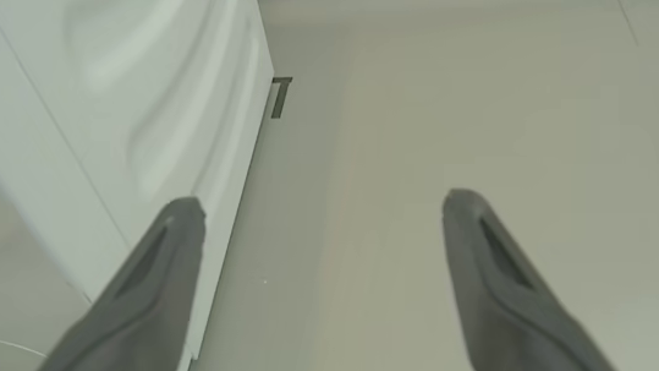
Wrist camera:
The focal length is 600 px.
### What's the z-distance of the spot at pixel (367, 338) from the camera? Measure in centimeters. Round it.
About 53 centimeters.

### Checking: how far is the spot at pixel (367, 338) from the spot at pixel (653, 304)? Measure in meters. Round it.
About 0.24 meters.

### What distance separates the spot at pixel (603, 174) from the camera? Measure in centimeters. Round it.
About 61 centimeters.

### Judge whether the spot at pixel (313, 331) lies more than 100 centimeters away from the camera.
No.

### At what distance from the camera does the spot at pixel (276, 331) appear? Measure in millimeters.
About 545 millimeters.

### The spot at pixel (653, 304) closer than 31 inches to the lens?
Yes.

